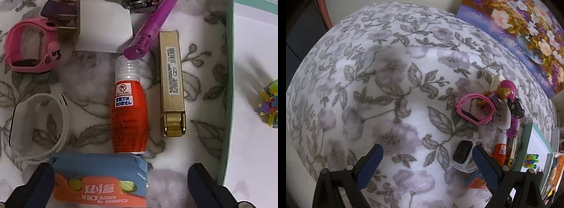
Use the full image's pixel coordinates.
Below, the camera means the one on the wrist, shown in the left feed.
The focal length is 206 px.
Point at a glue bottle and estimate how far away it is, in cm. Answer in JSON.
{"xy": [129, 112], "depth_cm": 14.0}
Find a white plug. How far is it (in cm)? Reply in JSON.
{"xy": [104, 25], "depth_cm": 14.3}
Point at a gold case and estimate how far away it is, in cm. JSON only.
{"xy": [172, 82], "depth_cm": 13.9}
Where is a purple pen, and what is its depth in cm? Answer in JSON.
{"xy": [151, 25], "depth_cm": 14.2}
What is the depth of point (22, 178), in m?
0.164
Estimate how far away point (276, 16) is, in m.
0.136
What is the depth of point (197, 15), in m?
0.165
